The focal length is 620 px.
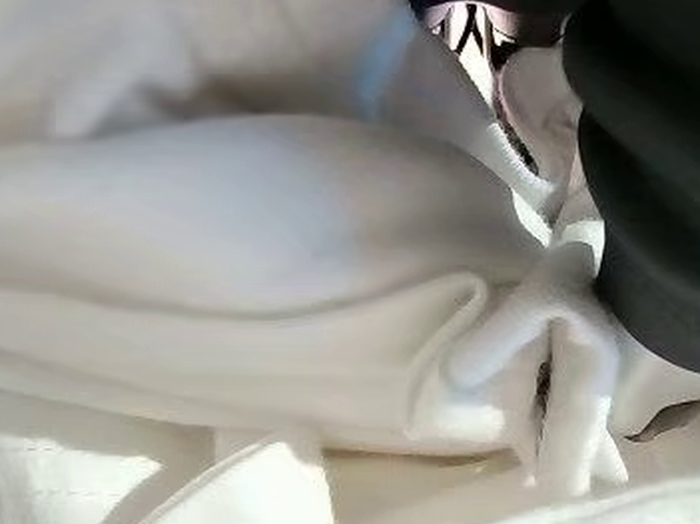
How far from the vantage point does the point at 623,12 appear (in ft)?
0.206

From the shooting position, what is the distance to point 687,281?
0.071 meters

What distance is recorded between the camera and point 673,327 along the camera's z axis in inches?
2.99

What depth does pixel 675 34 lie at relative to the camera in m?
0.059

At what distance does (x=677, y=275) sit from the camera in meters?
0.072
